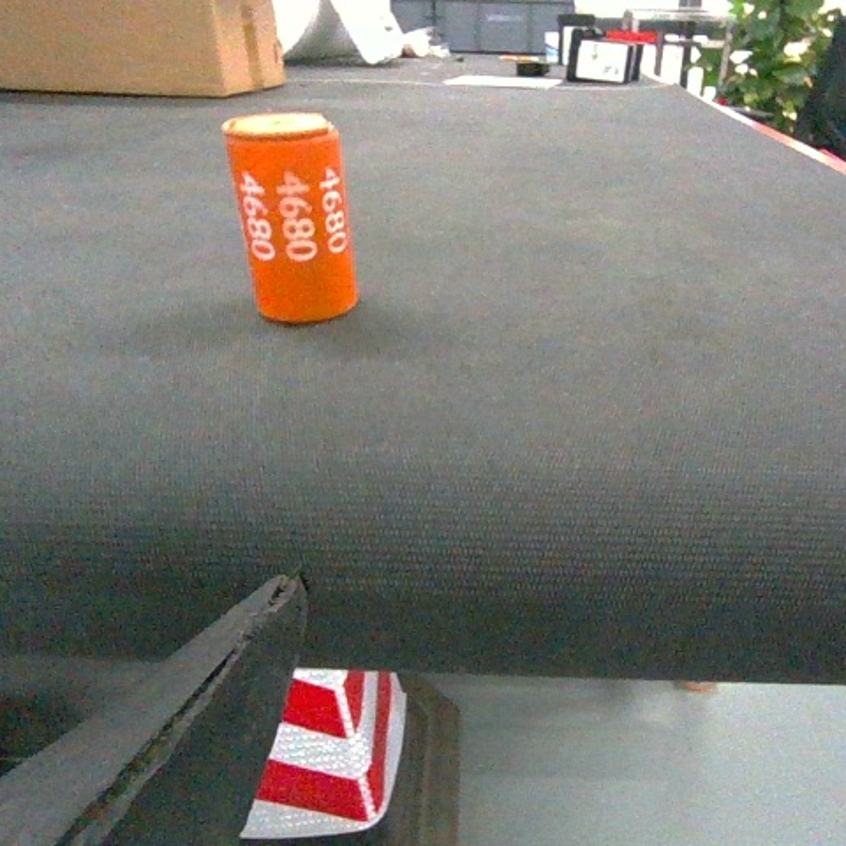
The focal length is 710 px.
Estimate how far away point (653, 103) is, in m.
1.132
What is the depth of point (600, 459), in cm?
23.9
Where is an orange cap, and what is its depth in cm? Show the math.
Pixel: (291, 215)
Edge pixels: (277, 113), (314, 322)
Apparent span = √((314 − 277)² + (322 − 113)²) = 212 px
Physical span ≈ 8.6 cm
Depth = focal length × physical span / apparent span = 710 × 8.6 / 212 = 28.8 cm
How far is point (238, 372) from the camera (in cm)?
27.9
